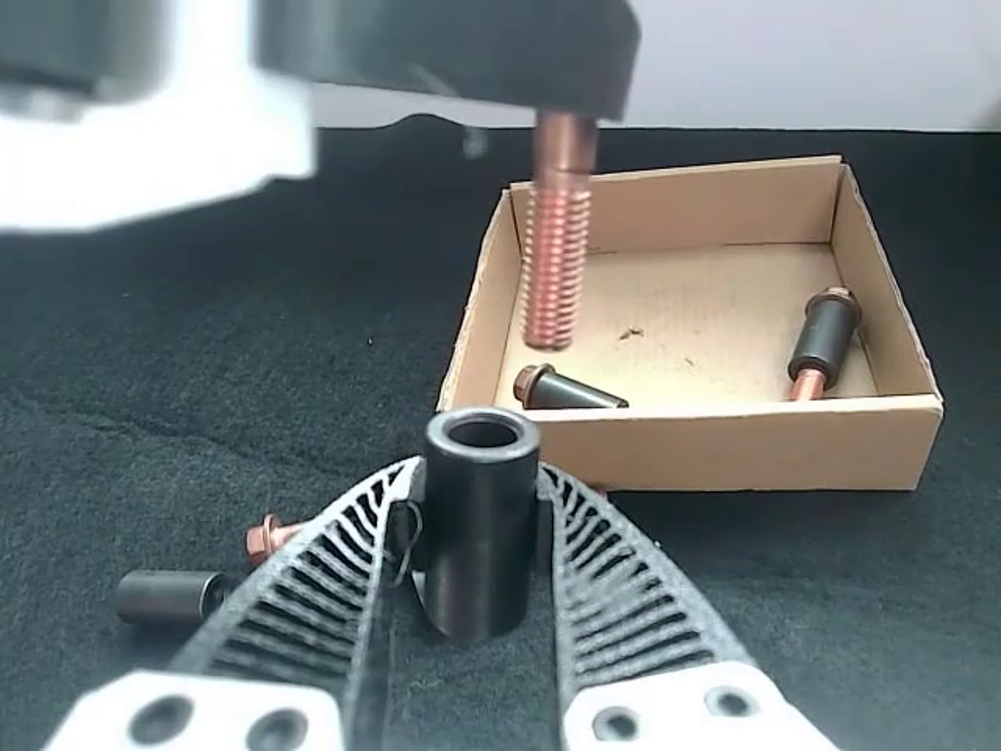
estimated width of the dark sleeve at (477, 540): 0.8 inches
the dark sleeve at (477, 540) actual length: 1.6 inches
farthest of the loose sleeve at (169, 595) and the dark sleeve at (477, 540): The loose sleeve
